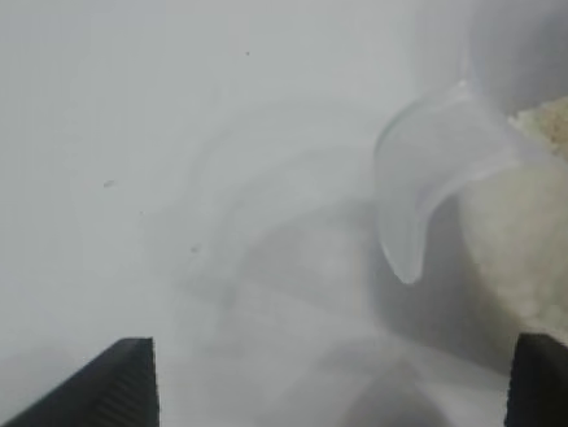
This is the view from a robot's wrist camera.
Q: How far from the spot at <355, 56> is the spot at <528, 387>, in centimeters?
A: I get 15cm.
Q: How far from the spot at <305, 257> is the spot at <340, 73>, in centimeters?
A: I get 8cm.
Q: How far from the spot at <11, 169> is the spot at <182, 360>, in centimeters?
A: I get 10cm.
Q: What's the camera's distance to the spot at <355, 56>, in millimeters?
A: It's roughly 238mm from the lens.
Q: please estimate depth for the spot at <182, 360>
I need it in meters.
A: The depth is 0.18m.
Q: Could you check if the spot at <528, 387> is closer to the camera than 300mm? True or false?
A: true
